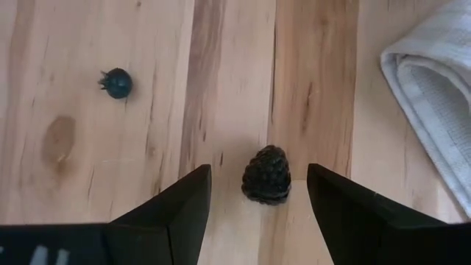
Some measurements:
### Which vertical edge of the picture, left or right, is furthest from the folded white cloth near <427, 88>?
left

### Turning the picture 90 degrees clockwise into portrait, which half would hold the folded white cloth near <427, 88>, the bottom or top?
bottom

